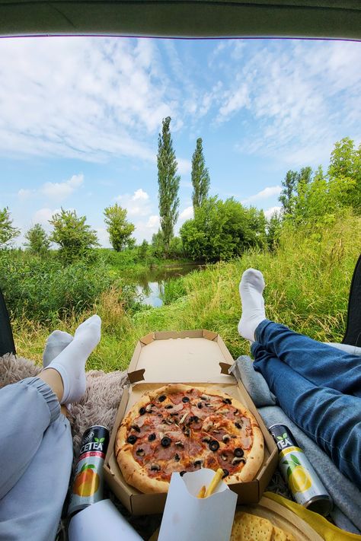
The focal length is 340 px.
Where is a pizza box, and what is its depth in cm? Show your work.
Pixel: (192, 370)
Opposite edges: (160, 512), (183, 331)
Size in pixels = sqrt((183 - 160)^2 + (512 - 331)^2) = 182 px
Actual size: about 47.5 cm
Distance = focal length * actual size / size in pixels = 340 * 47.5 / 182 = 88.7 cm
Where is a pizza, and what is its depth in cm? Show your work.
Pixel: (186, 437)
Opposite edges: (115, 442), (261, 433)
Size in pixels = sqrt((261 - 115)^2 + (442 - 433)^2) = 146 px
Actual size: about 25.3 cm
Distance = focal length * actual size / size in pixels = 340 * 25.3 / 146 = 58.9 cm
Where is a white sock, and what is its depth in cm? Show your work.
Pixel: (77, 359)
Opposite edges: (62, 403), (91, 316)
Size in pixels = sqrt((91 - 62)^2 + (403 - 316)^2) = 92 px
Actual size: about 21.3 cm
Distance = focal length * actual size / size in pixels = 340 * 21.3 / 92 = 78.7 cm
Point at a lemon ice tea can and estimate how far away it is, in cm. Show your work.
Pixel: (299, 472)
Opposite edges: (273, 424), (324, 515)
Size in pixels = sqrt((324 - 273)^2 + (515 - 424)^2) = 104 px
Actual size: about 15.8 cm
Distance = focal length * actual size / size in pixels = 340 * 15.8 / 104 = 51.7 cm
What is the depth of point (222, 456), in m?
0.567
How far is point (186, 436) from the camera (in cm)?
59.9
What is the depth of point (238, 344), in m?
1.305
